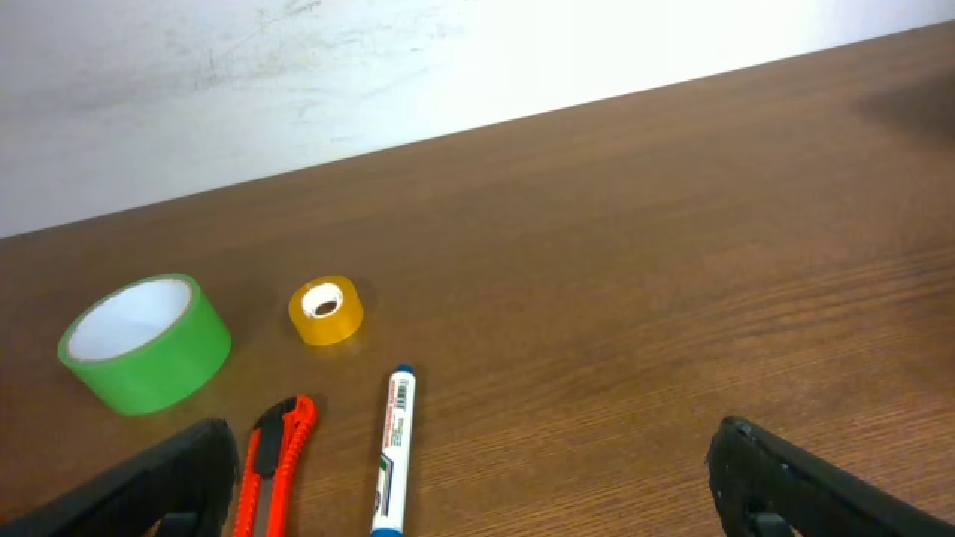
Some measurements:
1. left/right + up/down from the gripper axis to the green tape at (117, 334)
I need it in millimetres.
left 264 mm and down 125 mm
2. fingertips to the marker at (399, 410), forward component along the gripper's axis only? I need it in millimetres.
about 140 mm
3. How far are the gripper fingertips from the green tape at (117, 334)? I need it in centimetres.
about 36.8 cm
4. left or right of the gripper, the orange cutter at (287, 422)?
left
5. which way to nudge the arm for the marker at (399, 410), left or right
left
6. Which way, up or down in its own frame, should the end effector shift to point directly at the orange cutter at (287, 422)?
down
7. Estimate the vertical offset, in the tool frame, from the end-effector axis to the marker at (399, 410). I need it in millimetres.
down 121 mm
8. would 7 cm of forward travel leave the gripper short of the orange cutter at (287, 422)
yes
